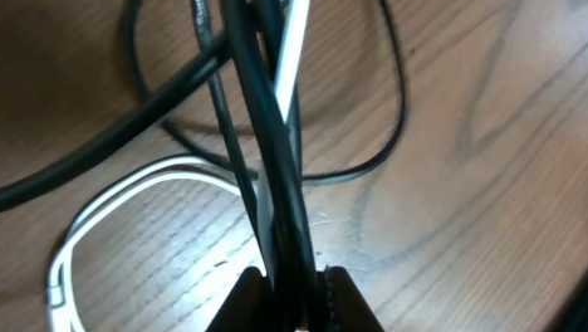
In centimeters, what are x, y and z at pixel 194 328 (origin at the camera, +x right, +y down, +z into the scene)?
(-4.7, 7.6, 19.5)

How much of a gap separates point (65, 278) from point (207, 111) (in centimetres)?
9.2

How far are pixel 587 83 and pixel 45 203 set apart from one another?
34.2 centimetres

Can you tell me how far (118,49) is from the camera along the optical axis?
0.553 ft

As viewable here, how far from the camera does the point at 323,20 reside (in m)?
0.203

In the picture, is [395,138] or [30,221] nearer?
[30,221]

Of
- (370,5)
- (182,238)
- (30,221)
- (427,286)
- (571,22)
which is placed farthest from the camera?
(571,22)

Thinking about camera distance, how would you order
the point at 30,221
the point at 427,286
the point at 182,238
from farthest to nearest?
the point at 427,286, the point at 182,238, the point at 30,221

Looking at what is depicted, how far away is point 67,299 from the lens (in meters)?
0.172

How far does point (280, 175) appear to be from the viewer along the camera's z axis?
0.077m

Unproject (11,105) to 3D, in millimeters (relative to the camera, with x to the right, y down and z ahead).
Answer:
(-109, -24, 157)

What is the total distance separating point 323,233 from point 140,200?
9.3cm

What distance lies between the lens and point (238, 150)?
19.2cm

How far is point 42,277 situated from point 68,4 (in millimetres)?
111

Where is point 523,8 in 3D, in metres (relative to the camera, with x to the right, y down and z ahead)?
(0.147, -0.101, 0.255)

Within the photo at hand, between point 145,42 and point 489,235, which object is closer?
point 145,42

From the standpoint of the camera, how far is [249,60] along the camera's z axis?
76mm

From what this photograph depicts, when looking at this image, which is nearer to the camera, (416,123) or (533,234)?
(416,123)

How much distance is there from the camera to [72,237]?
0.559ft

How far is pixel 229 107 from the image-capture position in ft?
0.621

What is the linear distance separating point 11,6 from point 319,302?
6.29 inches

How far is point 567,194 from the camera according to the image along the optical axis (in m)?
0.289

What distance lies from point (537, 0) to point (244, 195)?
0.751ft
